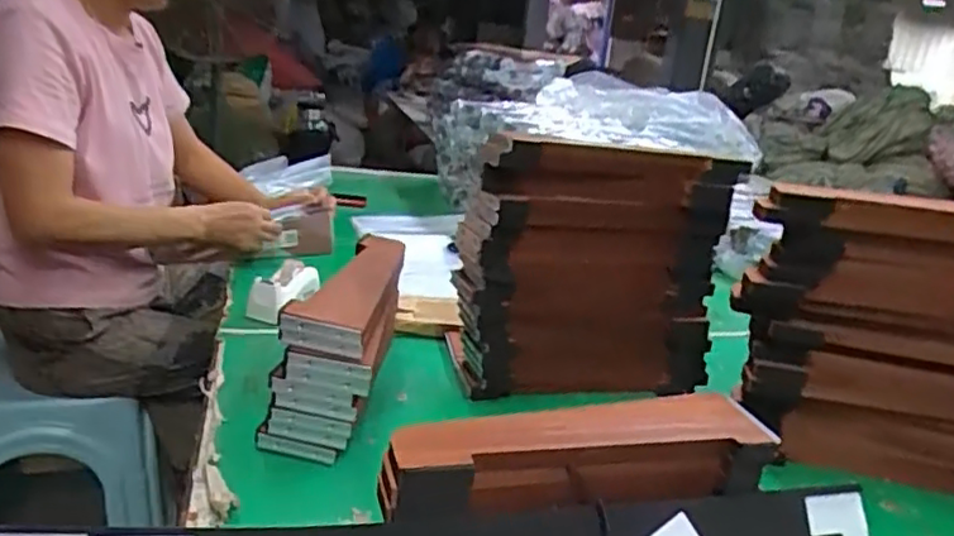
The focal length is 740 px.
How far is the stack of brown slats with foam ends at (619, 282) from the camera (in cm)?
86.9
